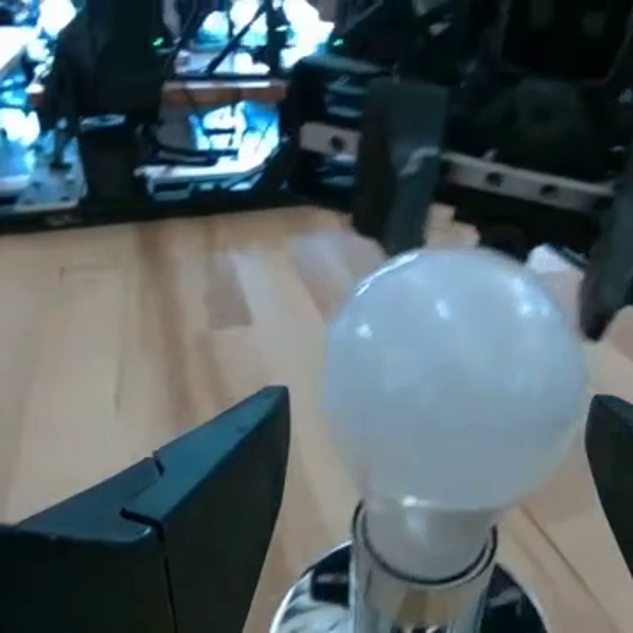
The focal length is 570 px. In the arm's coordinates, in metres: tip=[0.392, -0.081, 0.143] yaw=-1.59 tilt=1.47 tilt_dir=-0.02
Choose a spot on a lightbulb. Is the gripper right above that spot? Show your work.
Lightbulb: at (456, 387)
Where the gripper would land: (441, 421)
Gap right in the picture ~ 0.000 m
Gap up in the picture ~ -0.013 m (measured in the arm's xy plane; from this camera angle, the point appears above the landing spot)
Picture right, in the arm's axes = (cos(yaw), sin(yaw)) = (cos(-1.59), sin(-1.59)) = (-0.019, -1.000)
Picture up, in the arm's axes = (-sin(yaw), cos(yaw)) = (1.000, -0.019)
Move = gap right * picture right + gap up * picture up = 0.000 * (-0.019, -1.000) + (-0.013) * (1.000, -0.019) = (-0.013, 0.000) m
New position = tip + move = (0.392, -0.081) + (-0.013, 0.000) = (0.379, -0.081) m
Length of the move = sqrt((-0.013)**2 + 0.000**2) = 0.013 m
Lined up (within 0.02 m)? 0.013 < 0.02, so yes
